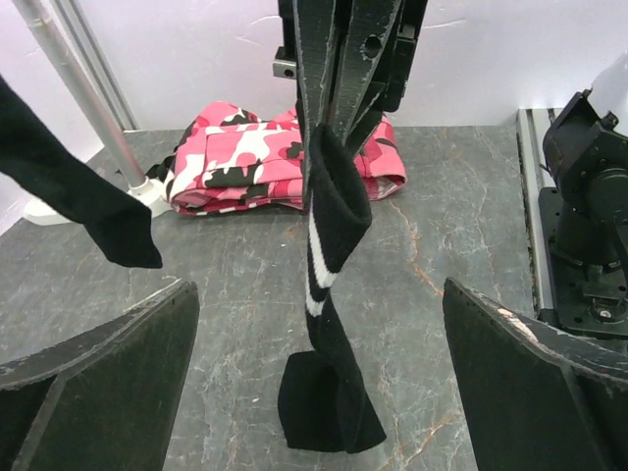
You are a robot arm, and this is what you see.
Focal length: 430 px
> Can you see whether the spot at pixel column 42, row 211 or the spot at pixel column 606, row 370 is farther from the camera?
spot at pixel column 42, row 211
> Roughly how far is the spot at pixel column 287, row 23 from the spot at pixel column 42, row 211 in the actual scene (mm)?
546
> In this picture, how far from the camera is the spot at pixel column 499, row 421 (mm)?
98
